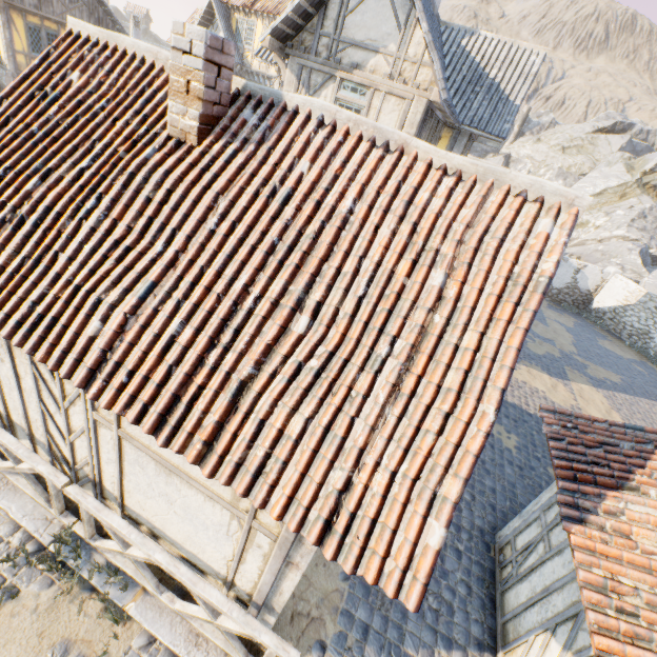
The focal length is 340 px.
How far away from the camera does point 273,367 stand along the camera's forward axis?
3.38 m

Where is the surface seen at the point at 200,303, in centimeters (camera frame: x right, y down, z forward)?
(-140, -27, 366)

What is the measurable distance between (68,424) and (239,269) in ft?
9.87

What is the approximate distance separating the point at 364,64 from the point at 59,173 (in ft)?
25.8

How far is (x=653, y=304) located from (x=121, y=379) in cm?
2653

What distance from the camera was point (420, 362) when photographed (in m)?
3.29

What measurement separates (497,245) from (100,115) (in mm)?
5500

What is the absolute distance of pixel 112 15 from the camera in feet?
64.0

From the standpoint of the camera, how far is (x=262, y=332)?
3530 mm

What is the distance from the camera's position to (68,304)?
12.4 feet

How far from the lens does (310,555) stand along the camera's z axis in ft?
10.9

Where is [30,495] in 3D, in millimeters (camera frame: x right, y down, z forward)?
(-4416, 2467, 4935)

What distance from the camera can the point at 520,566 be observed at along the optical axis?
18.8ft

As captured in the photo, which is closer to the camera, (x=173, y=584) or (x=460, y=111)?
(x=173, y=584)

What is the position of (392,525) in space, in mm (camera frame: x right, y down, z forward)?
(538, 1676, 2865)

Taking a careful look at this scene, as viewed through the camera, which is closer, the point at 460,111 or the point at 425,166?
the point at 425,166

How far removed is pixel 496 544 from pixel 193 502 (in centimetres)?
607

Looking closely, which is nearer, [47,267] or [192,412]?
[192,412]

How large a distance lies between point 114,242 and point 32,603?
461 centimetres

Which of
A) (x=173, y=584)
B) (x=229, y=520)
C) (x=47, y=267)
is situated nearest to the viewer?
(x=229, y=520)

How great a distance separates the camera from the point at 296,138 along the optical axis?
4254mm

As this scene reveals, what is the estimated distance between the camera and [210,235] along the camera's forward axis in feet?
12.9

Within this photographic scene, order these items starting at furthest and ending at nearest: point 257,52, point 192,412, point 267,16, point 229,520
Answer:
point 267,16 > point 257,52 > point 229,520 > point 192,412
